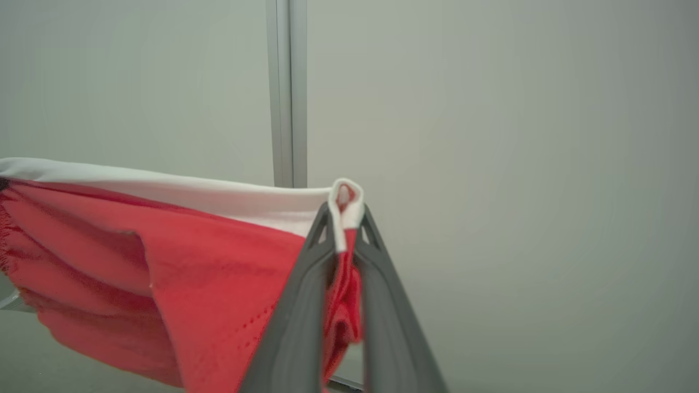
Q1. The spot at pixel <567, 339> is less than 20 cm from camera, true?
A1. no

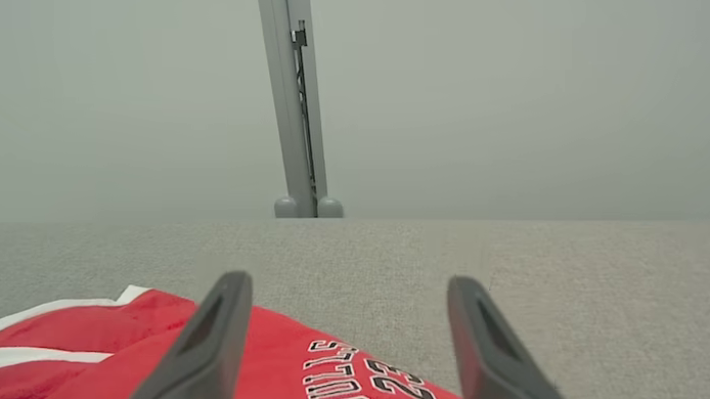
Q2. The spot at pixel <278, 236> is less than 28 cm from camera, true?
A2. no

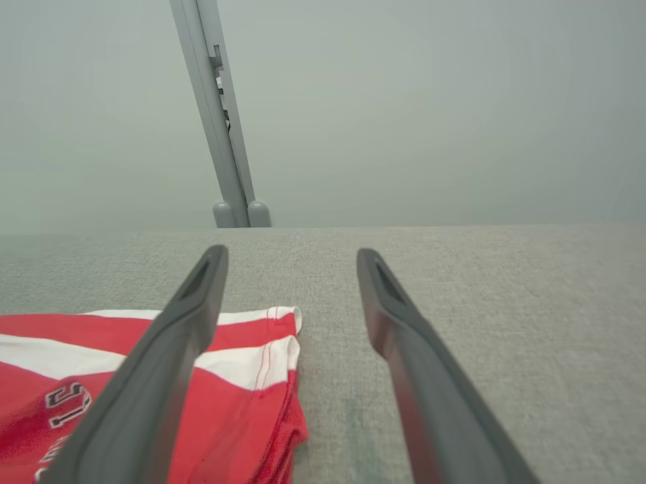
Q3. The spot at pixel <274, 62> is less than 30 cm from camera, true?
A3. no

